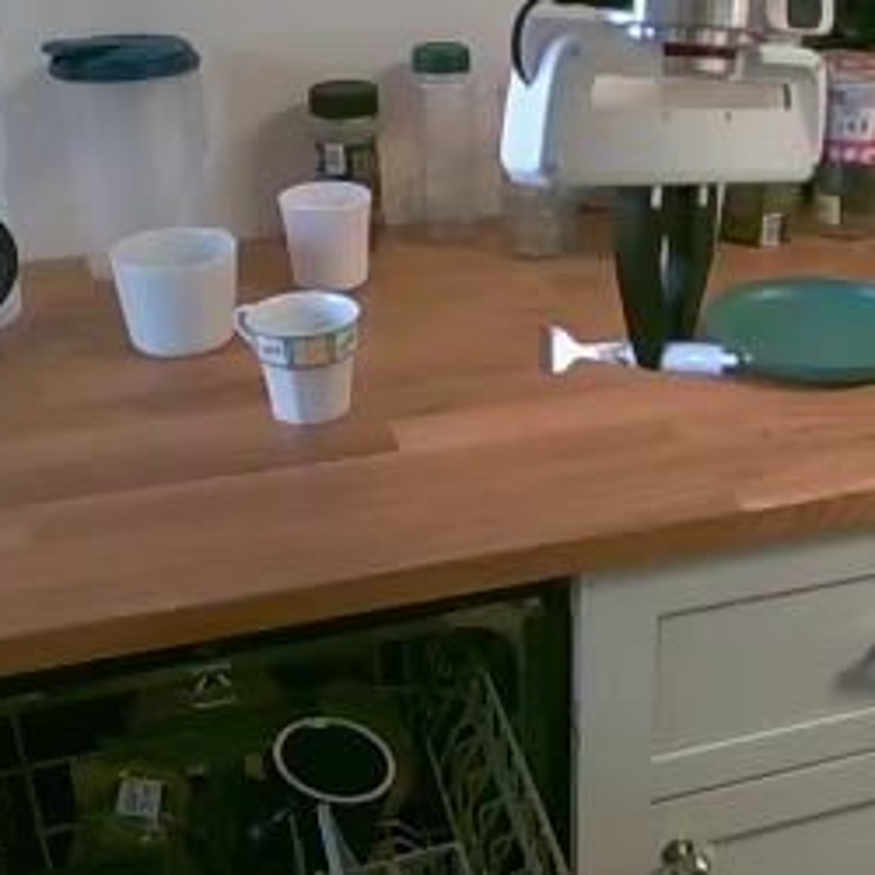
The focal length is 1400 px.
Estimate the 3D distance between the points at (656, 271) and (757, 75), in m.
0.118
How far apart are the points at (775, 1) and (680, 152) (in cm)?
8.9
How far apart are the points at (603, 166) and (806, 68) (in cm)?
14.4
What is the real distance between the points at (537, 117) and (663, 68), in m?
0.078
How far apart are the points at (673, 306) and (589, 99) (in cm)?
13.2
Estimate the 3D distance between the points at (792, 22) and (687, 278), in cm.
14.3
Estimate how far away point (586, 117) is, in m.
0.677
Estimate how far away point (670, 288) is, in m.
0.741
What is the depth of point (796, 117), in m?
0.764
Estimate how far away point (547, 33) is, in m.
0.672
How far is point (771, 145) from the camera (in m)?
0.756
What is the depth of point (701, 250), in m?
0.749
